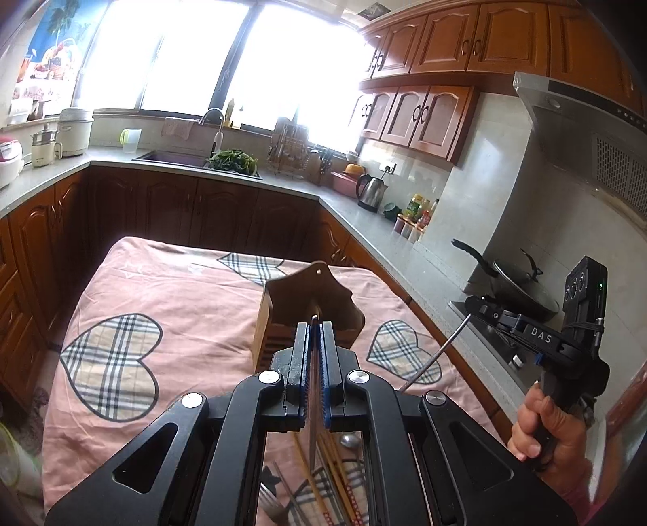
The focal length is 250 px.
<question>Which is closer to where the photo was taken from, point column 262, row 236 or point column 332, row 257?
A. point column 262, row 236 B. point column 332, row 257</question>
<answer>B</answer>
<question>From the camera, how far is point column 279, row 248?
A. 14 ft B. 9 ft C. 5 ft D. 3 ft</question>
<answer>C</answer>
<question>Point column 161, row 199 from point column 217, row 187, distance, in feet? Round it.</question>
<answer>1 ft</answer>
